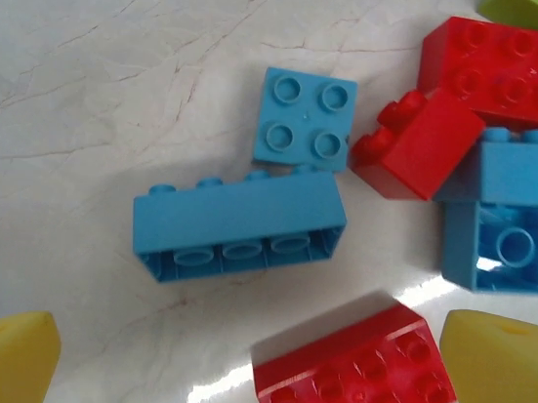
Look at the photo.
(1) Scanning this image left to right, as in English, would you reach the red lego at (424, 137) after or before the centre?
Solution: after
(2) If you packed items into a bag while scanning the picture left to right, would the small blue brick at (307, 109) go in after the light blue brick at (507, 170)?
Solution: no
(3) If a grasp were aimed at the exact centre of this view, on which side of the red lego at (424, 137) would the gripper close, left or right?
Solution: left
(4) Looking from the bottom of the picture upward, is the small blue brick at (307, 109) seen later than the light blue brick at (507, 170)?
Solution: yes
